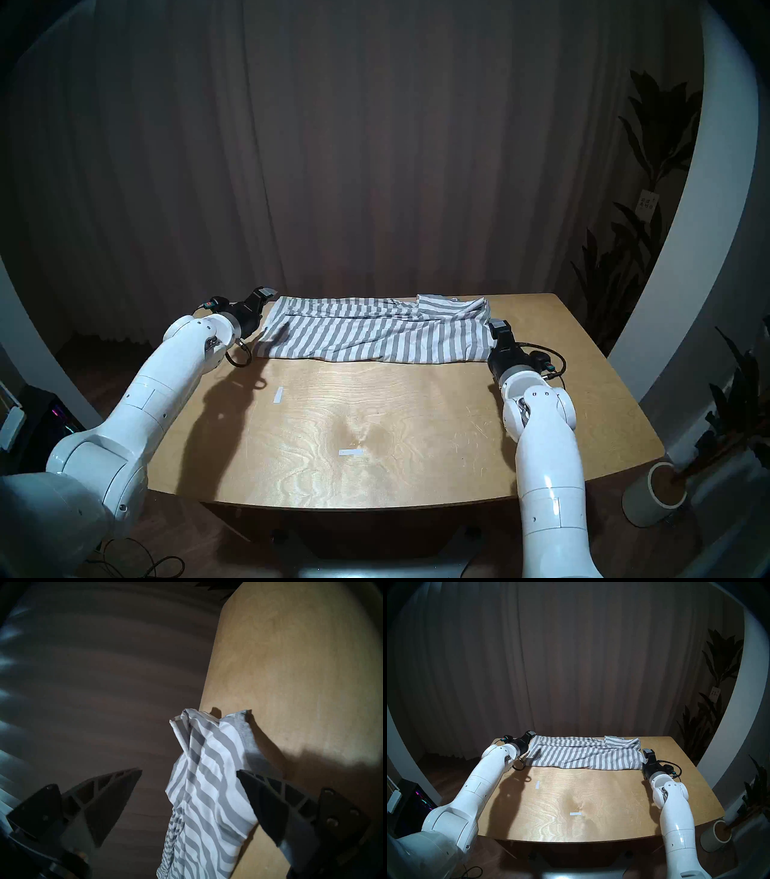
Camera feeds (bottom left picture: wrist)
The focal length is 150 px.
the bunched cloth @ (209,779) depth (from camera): 21.7 centimetres.
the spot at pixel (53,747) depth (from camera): 77.1 centimetres.
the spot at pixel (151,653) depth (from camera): 77.7 centimetres.
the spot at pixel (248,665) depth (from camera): 19.7 centimetres.
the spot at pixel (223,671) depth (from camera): 27.9 centimetres.
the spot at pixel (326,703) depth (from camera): 9.0 centimetres.
